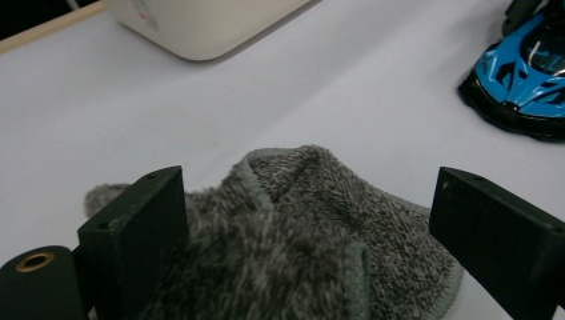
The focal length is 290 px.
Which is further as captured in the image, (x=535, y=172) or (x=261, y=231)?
(x=535, y=172)

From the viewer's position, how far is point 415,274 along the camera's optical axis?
115mm

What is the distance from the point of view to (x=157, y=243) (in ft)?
0.243

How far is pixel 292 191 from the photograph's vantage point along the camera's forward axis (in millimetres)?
148

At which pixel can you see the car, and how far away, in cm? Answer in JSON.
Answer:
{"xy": [525, 74], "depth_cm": 17.6}

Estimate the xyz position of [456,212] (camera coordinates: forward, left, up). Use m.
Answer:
(0.084, -0.052, -0.016)

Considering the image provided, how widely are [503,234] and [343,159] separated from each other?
103 mm

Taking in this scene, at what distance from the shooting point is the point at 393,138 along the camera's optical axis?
0.577 ft

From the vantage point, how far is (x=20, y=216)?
0.164 m

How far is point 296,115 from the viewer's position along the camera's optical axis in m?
0.195

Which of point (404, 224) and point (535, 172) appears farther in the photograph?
point (535, 172)

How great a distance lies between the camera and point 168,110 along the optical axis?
0.209 m

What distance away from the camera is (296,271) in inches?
3.97

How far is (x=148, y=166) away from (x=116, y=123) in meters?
0.053

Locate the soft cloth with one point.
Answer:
[307, 226]

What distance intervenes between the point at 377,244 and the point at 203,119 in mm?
138

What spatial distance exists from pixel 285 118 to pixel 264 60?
2.74 inches

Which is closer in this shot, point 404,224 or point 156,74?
point 404,224

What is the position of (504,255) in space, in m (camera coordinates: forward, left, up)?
(0.070, -0.054, -0.023)
